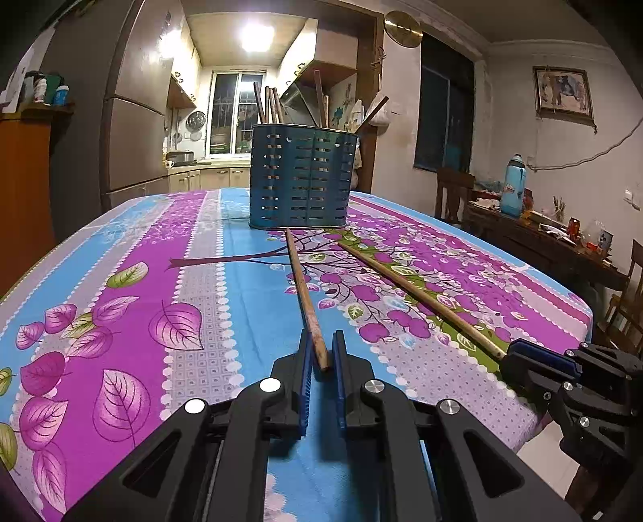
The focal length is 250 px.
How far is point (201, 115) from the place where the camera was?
8.648ft

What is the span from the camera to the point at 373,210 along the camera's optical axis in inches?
20.95

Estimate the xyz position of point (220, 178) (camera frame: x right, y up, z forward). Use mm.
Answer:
(-1261, 1195, 2784)

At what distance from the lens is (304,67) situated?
1.49 meters

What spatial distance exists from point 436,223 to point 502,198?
988 mm

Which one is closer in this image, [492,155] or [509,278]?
[509,278]

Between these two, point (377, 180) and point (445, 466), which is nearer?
point (445, 466)

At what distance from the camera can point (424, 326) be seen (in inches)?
6.26

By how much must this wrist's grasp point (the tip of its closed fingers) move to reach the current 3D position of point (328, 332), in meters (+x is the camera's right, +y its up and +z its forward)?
(0.005, -0.001, 0.017)

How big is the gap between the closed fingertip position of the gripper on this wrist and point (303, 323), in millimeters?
25

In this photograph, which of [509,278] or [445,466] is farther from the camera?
[509,278]

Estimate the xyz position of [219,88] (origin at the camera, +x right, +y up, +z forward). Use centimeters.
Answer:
(-145.6, 266.8, 261.5)

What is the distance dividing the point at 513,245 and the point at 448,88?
5.530ft

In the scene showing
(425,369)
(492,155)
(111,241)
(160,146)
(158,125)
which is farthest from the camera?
(492,155)

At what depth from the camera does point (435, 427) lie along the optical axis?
0.06 metres

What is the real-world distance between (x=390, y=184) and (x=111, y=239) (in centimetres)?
170.6

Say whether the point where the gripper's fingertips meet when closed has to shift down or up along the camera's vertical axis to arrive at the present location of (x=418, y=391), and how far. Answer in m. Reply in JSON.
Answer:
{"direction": "down", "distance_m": 0.025}

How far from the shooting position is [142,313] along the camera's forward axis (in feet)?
0.45

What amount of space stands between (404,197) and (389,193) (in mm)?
151

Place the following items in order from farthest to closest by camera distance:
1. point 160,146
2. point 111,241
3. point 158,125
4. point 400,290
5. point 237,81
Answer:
point 237,81, point 160,146, point 158,125, point 111,241, point 400,290

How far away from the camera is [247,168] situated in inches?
112.25

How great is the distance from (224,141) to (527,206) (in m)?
3.74

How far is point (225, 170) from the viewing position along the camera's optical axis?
2.77 m

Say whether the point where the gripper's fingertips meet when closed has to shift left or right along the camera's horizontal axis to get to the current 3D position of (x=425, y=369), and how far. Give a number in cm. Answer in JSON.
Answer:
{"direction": "right", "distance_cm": 5.9}

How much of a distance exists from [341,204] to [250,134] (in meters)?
3.60

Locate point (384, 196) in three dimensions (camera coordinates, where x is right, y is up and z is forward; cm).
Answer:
(45.9, 55.1, 167.1)

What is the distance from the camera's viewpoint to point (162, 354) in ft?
0.36
